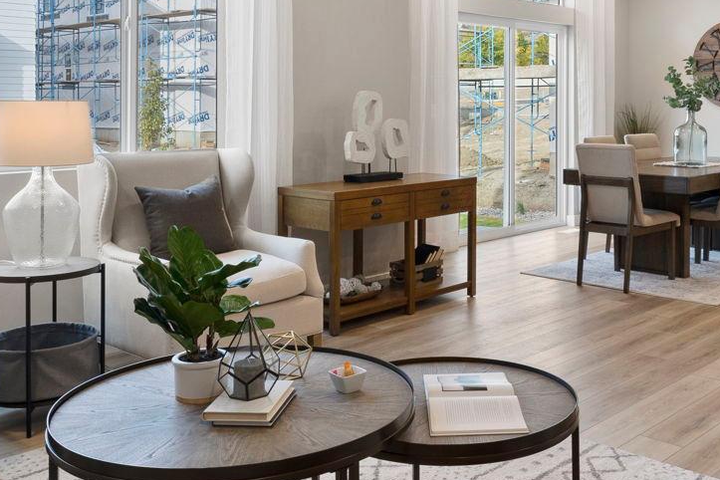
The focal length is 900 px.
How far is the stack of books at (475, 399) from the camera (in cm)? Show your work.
Endpoints: (427, 404), (519, 401)
True size ≈ 23.1 cm
Size in pixels = √((519 − 427)² + (404 − 401)²) = 92 px
Depth = focal length × true size / size in pixels = 900 × 23.1 / 92 = 226.0 cm
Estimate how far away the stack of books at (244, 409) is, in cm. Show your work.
Endpoints: (202, 418), (294, 395)
True size ≈ 21.8 cm
Size in pixels = √((294 − 202)² + (418 − 395)²) = 95 px
Depth = focal length × true size / size in pixels = 900 × 21.8 / 95 = 206.5 cm
